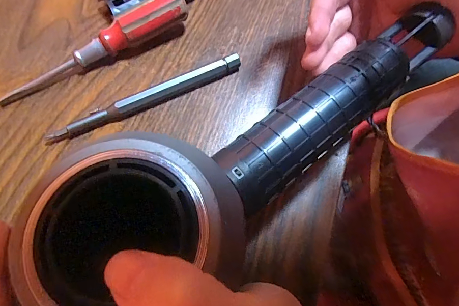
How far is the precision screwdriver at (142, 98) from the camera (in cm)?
21.0
